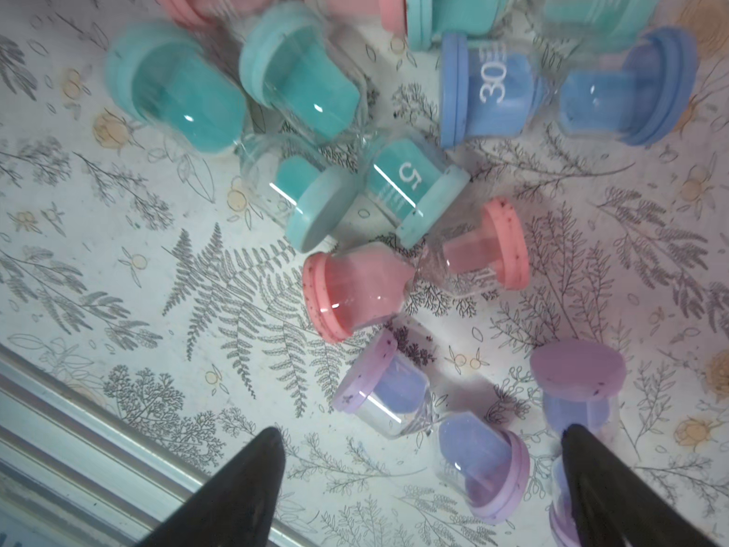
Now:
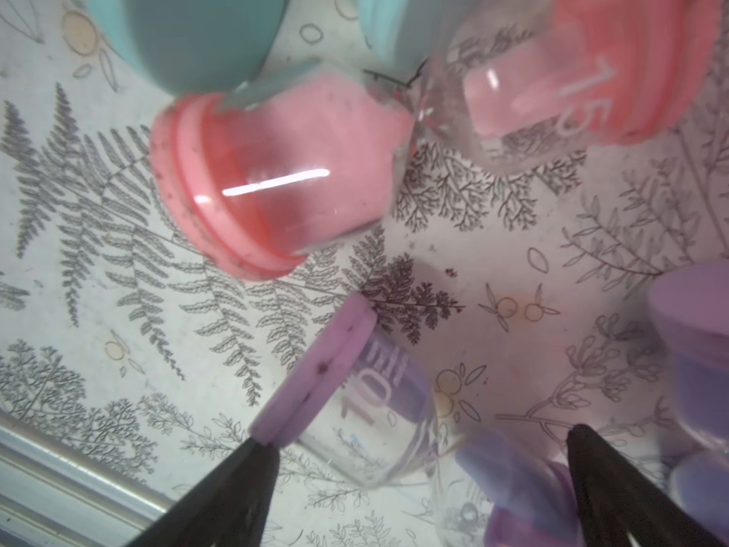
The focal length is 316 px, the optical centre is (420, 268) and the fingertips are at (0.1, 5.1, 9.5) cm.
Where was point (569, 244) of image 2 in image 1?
[494, 326]
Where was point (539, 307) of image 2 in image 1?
[478, 360]
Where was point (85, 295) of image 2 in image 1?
[200, 341]
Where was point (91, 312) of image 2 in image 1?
[201, 352]
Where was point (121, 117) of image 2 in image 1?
[250, 243]
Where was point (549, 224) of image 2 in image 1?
[483, 315]
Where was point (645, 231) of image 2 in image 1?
[533, 322]
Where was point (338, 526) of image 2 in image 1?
[345, 507]
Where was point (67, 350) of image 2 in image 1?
[178, 376]
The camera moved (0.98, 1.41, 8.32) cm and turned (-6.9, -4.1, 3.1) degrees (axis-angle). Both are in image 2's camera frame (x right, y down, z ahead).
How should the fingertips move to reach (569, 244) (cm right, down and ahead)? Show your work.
Same point in image 1: (494, 326)
Lens distortion: small
Corrected for the turn = (494, 326) rotated by (6.9, 4.1, -3.1) degrees = (519, 283)
Shift in x = 519 - 569 = -50 px
Pixels from centre = 519 - 420 = 99 px
Depth = (focal length × move right - pixels from centre × move ahead) / shift = (316 × 0.98 - 99 × 8.32) / (-50) = (309.68 - 823.68) / (-50) = -514 / (-50) = 10.3 cm
Right of the camera = (x - centre x) × depth / focal length = (569 - 420) × 10.3 / 316 = 4.9 cm
Down from the camera = (y - centre y) × depth / focal length = (244 - 268) × 10.3 / 316 = -0.8 cm
From the fingertips = (right, down, depth) - fingertips = (4.9, -0.8, 10.3) - (0.1, 5.1, 9.5) = (4.8, -5.9, 0.8) cm
Between the fingers? no
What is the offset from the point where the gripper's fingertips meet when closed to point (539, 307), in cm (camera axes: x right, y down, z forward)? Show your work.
Same point in image 1: (478, 360)
Lens distortion: small
Corrected for the turn = (478, 360) rotated by (6.9, 4.1, -3.1) degrees = (504, 317)
Shift in x = 504 - 539 = -35 px
Pixels from centre = 504 - 420 = 84 px
Depth = (focal length × move right - pixels from centre × move ahead) / shift = (316 × 0.98 - 84 × 8.32) / (-35) = (309.68 - 698.88) / (-35) = -389.2 / (-35) = 11.1 cm
Right of the camera = (x - centre x) × depth / focal length = (539 - 420) × 11.1 / 316 = 4.2 cm
Down from the camera = (y - centre y) × depth / focal length = (307 - 268) × 11.1 / 316 = 1.4 cm
From the fingertips = (right, down, depth) - fingertips = (4.2, 1.4, 11.1) - (0.1, 5.1, 9.5) = (4.1, -3.7, 1.6) cm
Between the fingers? no
